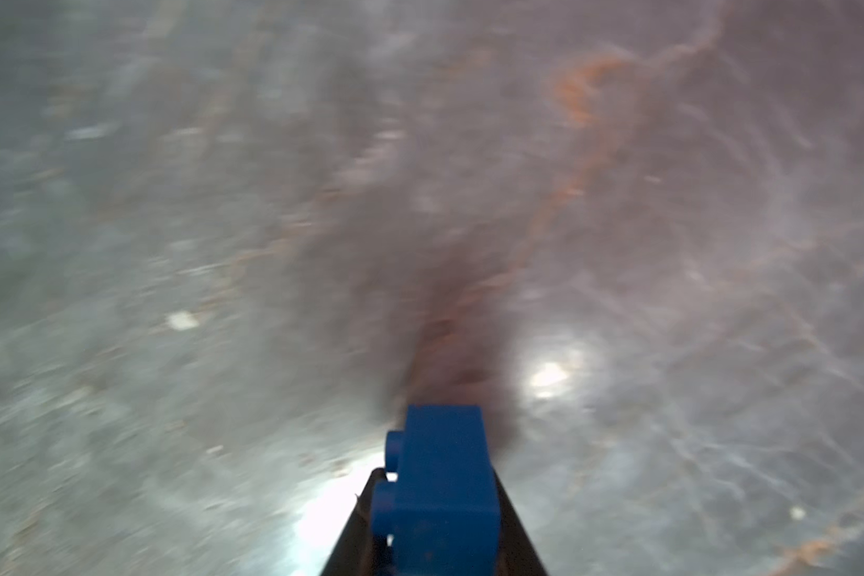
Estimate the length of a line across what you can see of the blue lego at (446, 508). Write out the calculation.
Actual span ≈ 2.4 cm
Edge pixels: (371, 508), (499, 508)
Span in the image = 499 − 371 = 128 px
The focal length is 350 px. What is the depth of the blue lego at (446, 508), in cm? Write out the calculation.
Distance = focal length × actual span ÷ span in the image = 350 × 2.4 ÷ 128 = 6.6 cm
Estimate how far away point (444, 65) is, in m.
0.091
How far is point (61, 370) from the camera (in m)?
0.111
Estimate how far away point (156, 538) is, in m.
0.120
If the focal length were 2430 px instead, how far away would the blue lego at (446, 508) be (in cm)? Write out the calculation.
Distance = focal length × actual span ÷ span in the image = 2430 × 2.4 ÷ 128 = 45.6 cm
